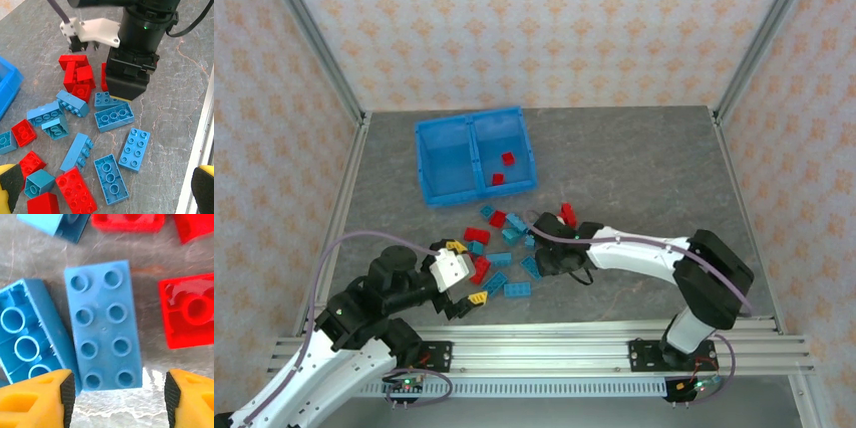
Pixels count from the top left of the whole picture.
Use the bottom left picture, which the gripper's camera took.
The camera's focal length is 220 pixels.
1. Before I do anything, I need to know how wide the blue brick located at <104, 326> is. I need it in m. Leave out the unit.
0.031
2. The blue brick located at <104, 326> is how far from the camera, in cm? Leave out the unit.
10.5
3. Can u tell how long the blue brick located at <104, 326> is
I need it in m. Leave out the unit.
0.062
